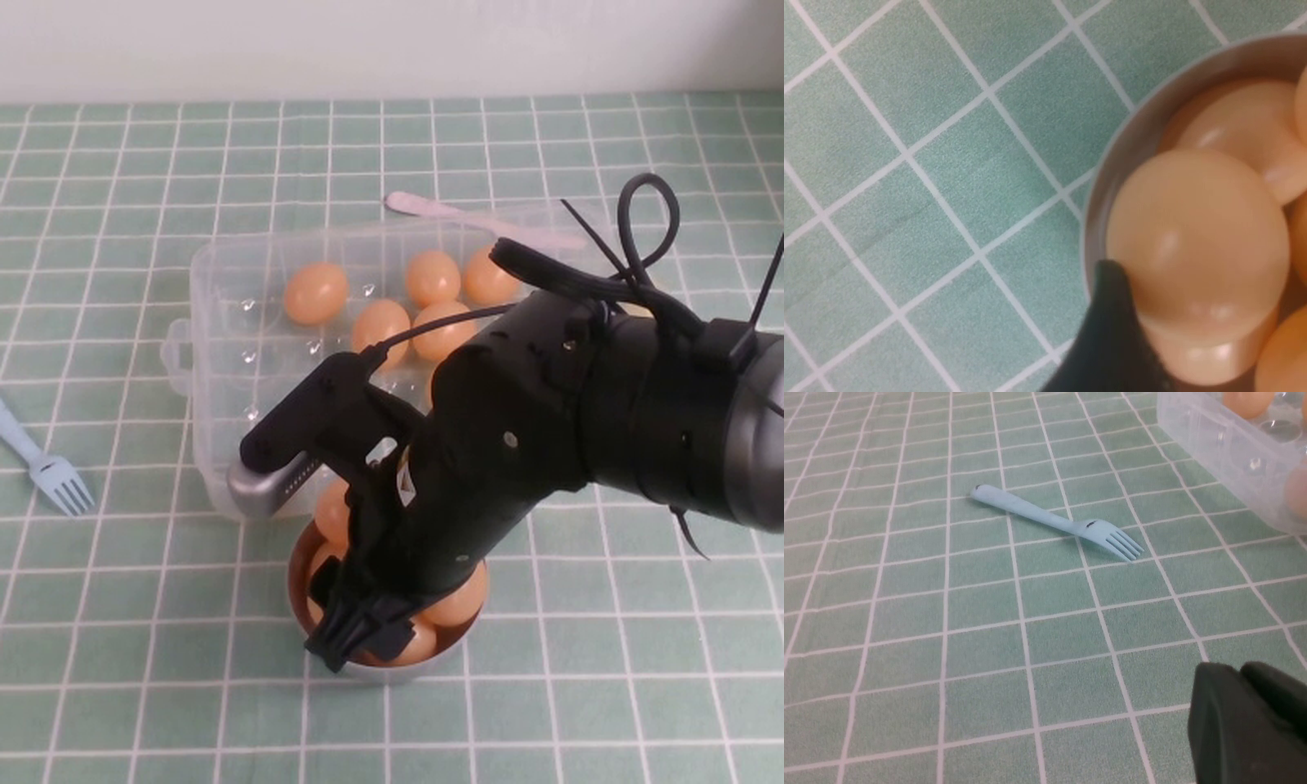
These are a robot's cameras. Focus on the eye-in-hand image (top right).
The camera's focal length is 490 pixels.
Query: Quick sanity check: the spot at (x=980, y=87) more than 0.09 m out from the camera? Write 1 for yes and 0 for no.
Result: 1
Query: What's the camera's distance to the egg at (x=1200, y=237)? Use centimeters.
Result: 11.1
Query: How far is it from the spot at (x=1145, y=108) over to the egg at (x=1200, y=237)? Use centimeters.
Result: 4.8
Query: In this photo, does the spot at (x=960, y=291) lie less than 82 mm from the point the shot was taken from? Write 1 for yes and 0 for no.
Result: 0
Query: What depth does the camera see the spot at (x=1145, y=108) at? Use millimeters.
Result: 143
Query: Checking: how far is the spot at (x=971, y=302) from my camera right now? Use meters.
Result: 0.191
